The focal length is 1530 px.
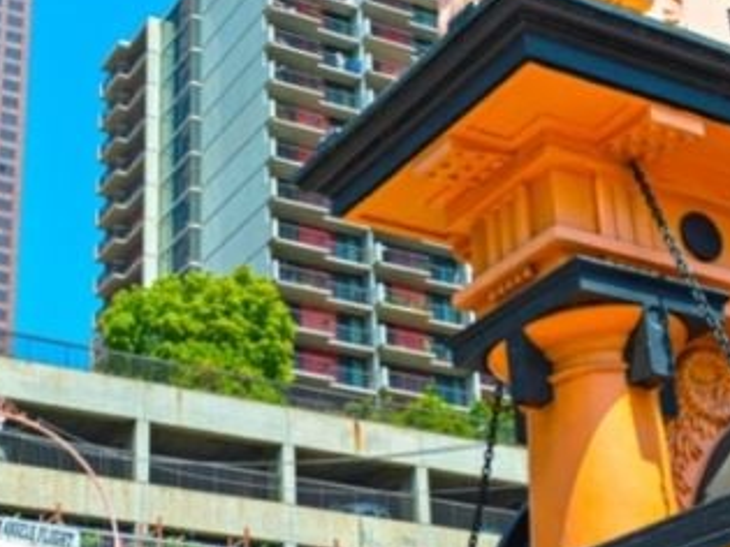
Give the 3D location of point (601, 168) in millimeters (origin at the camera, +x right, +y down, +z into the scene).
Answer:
(1185, -523, 7786)

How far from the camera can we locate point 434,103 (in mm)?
7678

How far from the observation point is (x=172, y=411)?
5090cm

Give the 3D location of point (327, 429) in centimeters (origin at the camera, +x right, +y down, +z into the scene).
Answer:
(-131, 552, 5384)

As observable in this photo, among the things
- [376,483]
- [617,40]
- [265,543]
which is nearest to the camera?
[617,40]

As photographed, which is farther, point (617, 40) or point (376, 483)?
point (376, 483)

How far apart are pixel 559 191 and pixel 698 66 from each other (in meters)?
0.89

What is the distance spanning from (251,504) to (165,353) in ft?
55.0

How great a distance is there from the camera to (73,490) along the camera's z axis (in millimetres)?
46048

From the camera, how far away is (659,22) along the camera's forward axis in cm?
753

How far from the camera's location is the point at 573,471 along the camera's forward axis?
7.15m

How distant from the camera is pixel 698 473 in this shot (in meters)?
7.44

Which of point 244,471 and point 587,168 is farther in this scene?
point 244,471

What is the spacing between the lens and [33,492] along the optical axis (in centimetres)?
4546

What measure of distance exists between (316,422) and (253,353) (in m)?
13.2

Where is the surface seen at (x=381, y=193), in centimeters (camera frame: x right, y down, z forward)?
(9, -42, 818)

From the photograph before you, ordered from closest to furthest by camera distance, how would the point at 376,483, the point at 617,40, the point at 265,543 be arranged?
1. the point at 617,40
2. the point at 265,543
3. the point at 376,483

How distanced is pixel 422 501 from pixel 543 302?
158 feet

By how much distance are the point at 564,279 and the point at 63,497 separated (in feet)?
132

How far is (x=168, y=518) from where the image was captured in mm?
46495

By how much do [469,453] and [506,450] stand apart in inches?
54.8

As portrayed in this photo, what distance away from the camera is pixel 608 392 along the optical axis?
24.0 feet
